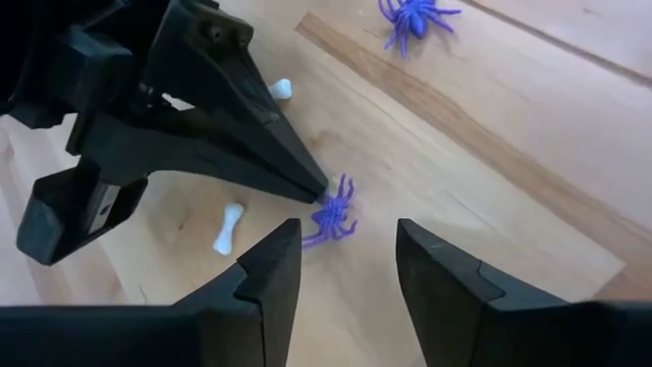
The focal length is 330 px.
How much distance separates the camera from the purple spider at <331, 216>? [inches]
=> Approx. 5.4 inches.
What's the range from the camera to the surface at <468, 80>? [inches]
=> Approx. 4.7 inches.
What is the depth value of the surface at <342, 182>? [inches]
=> Approx. 5.4 inches.
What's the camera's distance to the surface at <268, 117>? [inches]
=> Approx. 5.1 inches.
